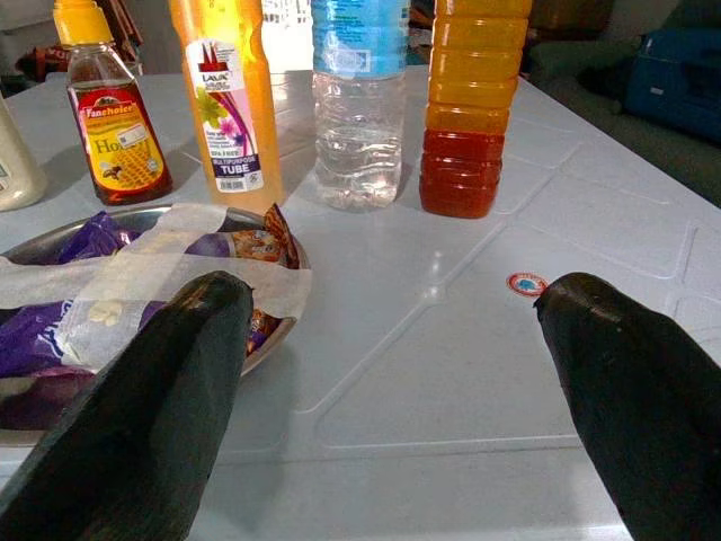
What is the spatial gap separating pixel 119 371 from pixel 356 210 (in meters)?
0.28

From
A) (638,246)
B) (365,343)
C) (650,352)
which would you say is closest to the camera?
(650,352)

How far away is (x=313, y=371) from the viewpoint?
0.662 ft

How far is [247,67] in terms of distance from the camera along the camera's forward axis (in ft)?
0.87

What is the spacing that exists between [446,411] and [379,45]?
0.692ft

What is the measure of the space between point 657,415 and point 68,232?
0.871 ft

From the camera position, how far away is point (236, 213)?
25.0 cm

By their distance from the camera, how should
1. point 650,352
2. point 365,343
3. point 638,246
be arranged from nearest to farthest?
point 650,352, point 365,343, point 638,246

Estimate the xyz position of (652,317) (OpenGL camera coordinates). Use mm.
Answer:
(47, -9, -73)

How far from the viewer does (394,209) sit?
1.101 feet

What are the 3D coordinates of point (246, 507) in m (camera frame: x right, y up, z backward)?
(-0.037, -0.081, -0.151)

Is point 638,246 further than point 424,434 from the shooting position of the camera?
Yes

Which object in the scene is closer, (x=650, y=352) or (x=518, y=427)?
(x=650, y=352)

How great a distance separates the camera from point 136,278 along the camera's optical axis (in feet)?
0.63

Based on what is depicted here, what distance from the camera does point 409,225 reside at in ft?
1.04

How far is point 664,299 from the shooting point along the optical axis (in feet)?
0.79

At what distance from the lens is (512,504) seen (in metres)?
0.15

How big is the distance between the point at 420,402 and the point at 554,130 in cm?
40.1

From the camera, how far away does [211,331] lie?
0.08m

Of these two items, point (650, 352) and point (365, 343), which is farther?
point (365, 343)

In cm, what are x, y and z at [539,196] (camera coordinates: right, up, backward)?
(13.7, 5.1, -34.8)

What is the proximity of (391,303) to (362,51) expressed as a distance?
15.4cm

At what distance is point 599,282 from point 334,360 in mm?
138
